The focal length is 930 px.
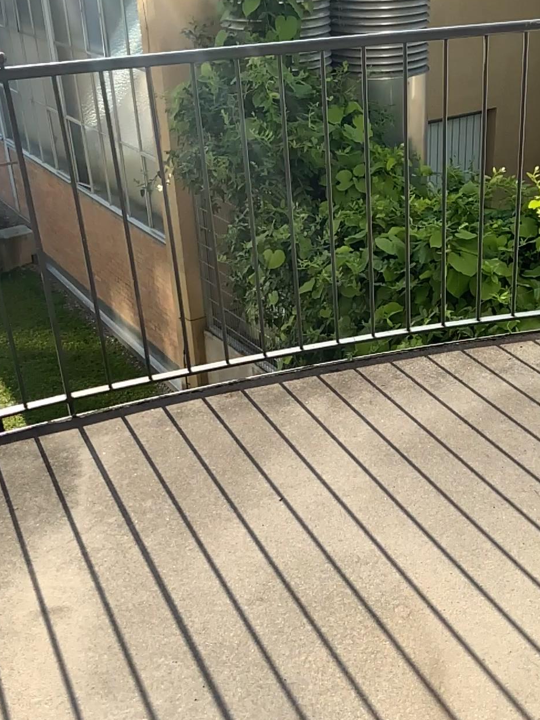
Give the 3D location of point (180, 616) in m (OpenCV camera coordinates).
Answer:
(-0.19, 0.56, 2.05)

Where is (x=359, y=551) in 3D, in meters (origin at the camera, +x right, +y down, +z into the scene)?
(0.21, 0.46, 2.22)

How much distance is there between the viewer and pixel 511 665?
187 centimetres

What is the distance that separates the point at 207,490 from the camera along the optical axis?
2.49m

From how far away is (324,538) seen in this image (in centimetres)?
227

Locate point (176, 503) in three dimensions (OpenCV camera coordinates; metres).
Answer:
(-0.24, 0.37, 2.44)

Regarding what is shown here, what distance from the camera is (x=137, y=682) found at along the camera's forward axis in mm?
1890

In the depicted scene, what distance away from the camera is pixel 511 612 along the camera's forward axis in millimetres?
2000

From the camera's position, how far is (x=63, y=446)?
2722mm

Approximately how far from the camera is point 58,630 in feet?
6.69

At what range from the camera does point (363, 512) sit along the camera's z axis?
2354 millimetres

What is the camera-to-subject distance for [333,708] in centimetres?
179
